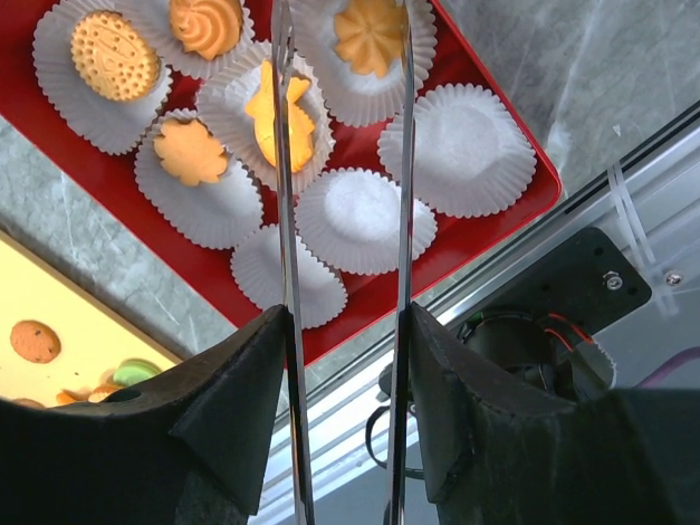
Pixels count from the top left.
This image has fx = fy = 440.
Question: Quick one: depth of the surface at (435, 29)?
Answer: Approximately 21.8 centimeters.

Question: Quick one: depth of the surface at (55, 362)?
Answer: Approximately 39.6 centimeters.

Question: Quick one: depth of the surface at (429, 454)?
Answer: Approximately 10.2 centimeters.

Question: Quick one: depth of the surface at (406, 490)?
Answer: Approximately 41.7 centimeters.

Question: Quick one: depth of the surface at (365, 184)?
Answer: Approximately 28.1 centimeters.

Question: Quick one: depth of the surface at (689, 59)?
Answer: Approximately 23.3 centimeters.

